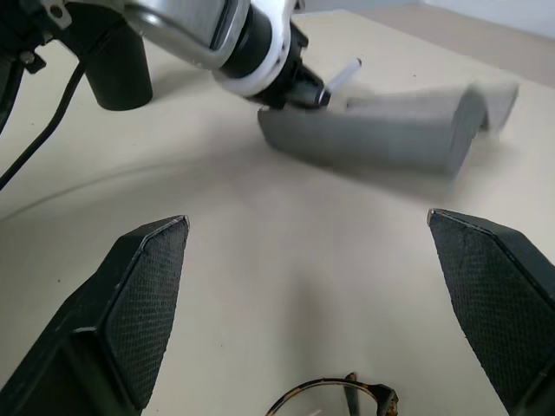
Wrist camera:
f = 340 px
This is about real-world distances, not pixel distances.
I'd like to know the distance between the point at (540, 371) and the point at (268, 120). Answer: 10.4in
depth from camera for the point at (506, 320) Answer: 2.7in
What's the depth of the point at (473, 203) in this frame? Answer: 9.5in
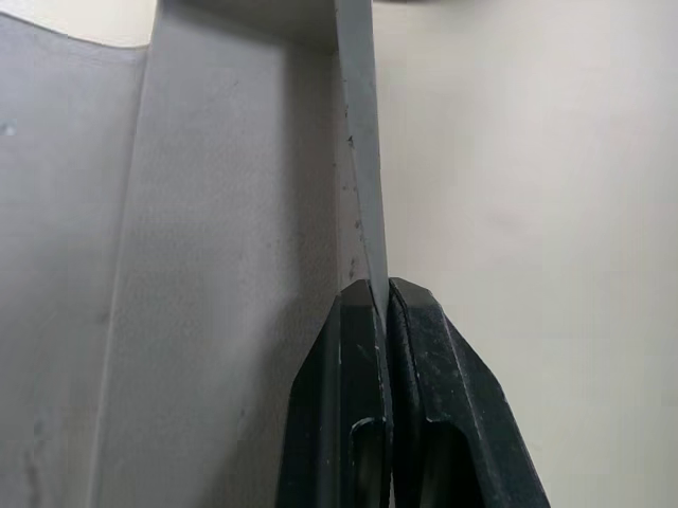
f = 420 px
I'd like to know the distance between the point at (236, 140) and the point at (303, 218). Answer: 1.2in
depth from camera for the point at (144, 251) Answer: 4.1in
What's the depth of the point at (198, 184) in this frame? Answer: 4.5in
